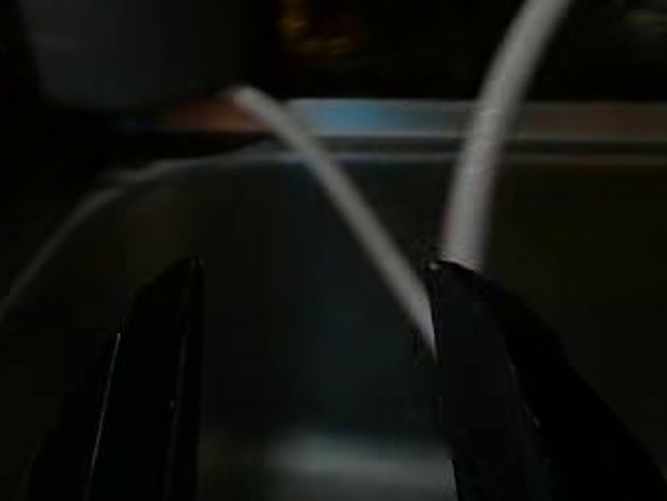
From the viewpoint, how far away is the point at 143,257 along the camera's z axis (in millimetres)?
361

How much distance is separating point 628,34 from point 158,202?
0.237 metres

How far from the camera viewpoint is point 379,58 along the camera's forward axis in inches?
15.43

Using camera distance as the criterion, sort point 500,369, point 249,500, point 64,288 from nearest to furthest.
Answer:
point 500,369 → point 64,288 → point 249,500

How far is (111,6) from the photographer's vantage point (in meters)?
0.318

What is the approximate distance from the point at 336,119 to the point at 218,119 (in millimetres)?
57

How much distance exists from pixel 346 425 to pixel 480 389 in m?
0.362

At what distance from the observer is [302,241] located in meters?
0.388

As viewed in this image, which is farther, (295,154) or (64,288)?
(295,154)

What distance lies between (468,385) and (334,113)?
0.296 meters

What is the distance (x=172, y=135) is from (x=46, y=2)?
8.8 centimetres

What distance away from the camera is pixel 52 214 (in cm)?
32.8

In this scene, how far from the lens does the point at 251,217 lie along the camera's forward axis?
380 mm

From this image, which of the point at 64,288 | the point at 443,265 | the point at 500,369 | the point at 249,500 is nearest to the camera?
the point at 500,369

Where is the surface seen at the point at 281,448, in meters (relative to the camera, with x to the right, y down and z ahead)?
(-0.030, 0.108, 0.448)

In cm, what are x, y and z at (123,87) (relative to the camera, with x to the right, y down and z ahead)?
(-9.4, -7.3, 34.2)

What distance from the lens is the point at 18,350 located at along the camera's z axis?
11.56 inches

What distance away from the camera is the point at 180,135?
0.379 meters

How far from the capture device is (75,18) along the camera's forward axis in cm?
32.1

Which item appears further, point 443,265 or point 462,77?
point 462,77

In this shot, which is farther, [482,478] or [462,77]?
[462,77]

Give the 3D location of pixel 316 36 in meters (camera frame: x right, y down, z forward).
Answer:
(-0.009, -0.108, 0.394)

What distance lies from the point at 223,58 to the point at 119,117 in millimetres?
60
